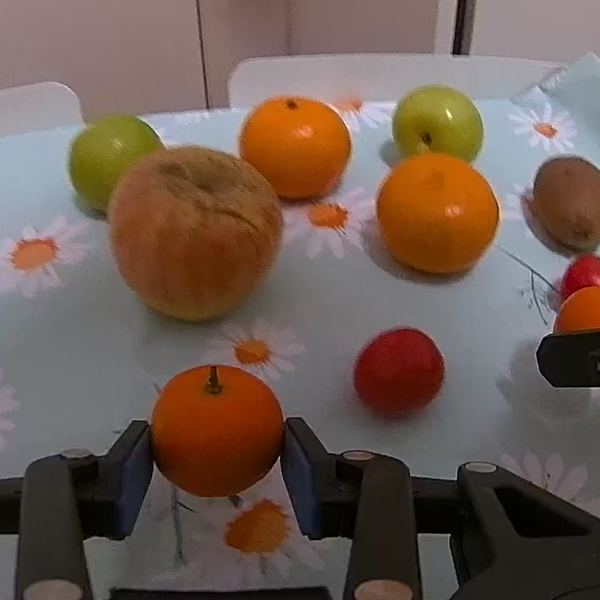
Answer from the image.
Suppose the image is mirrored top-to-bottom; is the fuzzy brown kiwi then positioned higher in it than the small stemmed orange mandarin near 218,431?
No

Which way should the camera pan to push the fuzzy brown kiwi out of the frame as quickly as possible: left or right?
Left

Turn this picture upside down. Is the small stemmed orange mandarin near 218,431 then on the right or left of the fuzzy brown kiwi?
Right

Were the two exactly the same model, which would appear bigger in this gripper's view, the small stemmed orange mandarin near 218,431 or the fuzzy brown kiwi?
The small stemmed orange mandarin

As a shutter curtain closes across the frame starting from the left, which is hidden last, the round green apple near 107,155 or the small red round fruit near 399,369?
The small red round fruit

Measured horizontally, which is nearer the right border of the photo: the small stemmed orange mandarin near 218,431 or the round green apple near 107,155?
The small stemmed orange mandarin

